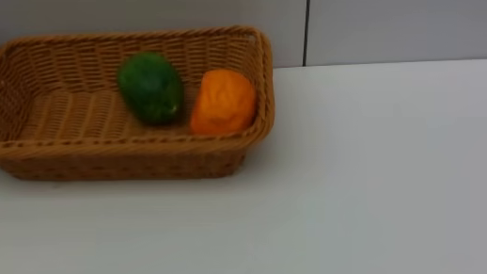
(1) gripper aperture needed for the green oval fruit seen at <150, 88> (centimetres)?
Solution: 6.5cm
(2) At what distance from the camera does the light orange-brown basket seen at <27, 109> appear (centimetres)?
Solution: 66.5cm
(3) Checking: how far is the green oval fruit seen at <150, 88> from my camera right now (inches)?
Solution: 23.6in
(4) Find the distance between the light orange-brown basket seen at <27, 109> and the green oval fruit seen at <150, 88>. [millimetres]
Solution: 160mm
